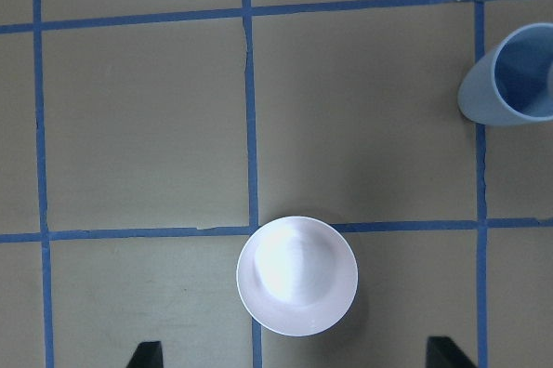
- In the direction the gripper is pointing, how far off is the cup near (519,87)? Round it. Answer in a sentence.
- The remaining forward travel before the fingers are even with the cup near (519,87) is 28 centimetres.
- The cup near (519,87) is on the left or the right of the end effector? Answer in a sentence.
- Aligning the TCP with the cup near (519,87) requires a shift to the right.
